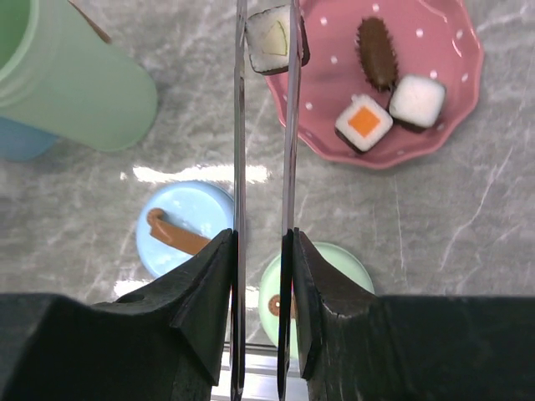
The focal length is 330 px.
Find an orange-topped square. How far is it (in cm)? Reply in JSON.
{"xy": [364, 121], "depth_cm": 29.2}
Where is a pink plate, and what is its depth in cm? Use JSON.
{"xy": [437, 45], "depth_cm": 31.2}
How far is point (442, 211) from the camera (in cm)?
30.7
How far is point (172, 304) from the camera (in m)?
0.069
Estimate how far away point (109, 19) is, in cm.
37.6
